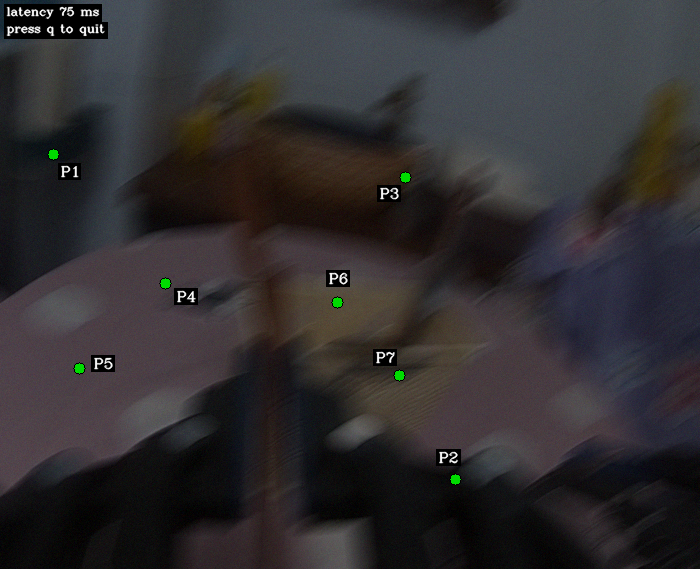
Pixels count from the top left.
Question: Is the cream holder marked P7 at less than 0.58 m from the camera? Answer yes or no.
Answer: yes

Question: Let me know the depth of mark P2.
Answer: about 0.076 m

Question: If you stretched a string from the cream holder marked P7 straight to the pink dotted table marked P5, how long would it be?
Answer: about 0.288 m

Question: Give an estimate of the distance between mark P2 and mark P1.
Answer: about 0.726 m

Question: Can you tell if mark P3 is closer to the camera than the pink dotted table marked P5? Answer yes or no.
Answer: no

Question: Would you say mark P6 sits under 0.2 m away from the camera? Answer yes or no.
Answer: no

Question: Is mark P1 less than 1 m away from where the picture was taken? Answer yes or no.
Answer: yes

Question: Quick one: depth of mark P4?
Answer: about 0.480 m

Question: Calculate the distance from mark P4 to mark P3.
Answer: about 0.530 m

